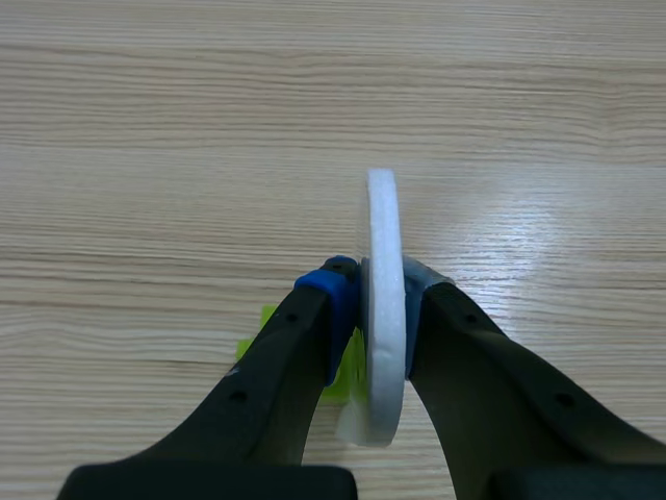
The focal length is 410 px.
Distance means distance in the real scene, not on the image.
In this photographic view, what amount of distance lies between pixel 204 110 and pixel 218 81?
2.4 cm

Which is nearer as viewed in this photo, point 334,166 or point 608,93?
point 334,166

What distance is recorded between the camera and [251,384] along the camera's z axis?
0.233 feet

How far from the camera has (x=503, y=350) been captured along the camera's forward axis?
79 millimetres

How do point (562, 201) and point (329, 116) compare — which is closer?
point (562, 201)

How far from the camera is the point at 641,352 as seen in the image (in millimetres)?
170

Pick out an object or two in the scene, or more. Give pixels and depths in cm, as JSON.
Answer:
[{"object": "white disc", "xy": [383, 207], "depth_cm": 10.0}]

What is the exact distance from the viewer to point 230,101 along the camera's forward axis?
0.233 metres

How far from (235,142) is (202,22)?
0.107 metres

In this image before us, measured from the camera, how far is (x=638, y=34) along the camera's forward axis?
25.7 centimetres

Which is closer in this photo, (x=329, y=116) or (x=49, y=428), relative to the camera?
(x=49, y=428)

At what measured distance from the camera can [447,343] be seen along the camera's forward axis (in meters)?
0.093

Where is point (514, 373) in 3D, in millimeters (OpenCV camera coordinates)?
(32, 21, 73)

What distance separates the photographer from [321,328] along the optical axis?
0.322 ft

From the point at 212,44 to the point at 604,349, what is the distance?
0.271m

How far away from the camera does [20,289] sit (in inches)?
7.25

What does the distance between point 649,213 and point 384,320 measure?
0.186m

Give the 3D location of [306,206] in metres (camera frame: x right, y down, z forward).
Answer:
(-0.015, -0.025, 0.202)
